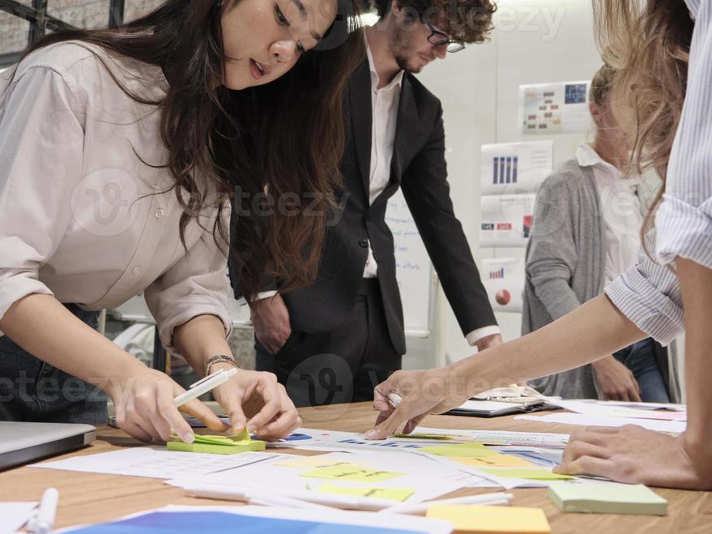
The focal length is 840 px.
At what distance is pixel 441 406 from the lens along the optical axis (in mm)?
1177

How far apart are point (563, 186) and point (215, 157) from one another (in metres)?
1.55

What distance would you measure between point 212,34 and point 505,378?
754 mm

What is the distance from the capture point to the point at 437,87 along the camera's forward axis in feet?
14.5

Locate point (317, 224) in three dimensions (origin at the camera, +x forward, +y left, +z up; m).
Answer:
(1.66, 0.07, 0.09)

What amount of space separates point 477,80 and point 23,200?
3.56m

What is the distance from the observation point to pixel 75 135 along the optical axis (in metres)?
1.16

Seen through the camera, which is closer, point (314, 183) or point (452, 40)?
point (314, 183)

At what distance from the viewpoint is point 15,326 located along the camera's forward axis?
3.42 ft

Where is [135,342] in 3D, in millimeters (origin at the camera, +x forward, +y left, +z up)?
(3927, 1016, -345)

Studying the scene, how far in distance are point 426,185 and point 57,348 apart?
5.57ft

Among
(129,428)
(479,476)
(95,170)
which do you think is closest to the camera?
(479,476)

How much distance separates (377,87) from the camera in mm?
2438

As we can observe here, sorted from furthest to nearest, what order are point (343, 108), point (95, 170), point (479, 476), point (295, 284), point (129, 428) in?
point (343, 108) → point (295, 284) → point (95, 170) → point (129, 428) → point (479, 476)

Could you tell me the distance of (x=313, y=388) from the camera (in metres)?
2.18

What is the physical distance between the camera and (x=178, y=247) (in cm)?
139

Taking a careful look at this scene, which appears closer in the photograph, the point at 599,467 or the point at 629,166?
the point at 599,467

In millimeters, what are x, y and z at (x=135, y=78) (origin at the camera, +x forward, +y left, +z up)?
(1297, 341, 292)

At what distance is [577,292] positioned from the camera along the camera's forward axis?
277 centimetres

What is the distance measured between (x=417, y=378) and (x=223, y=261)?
497 mm

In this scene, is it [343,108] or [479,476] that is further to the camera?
[343,108]

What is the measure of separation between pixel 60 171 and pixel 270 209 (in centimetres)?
53

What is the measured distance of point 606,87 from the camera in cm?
274
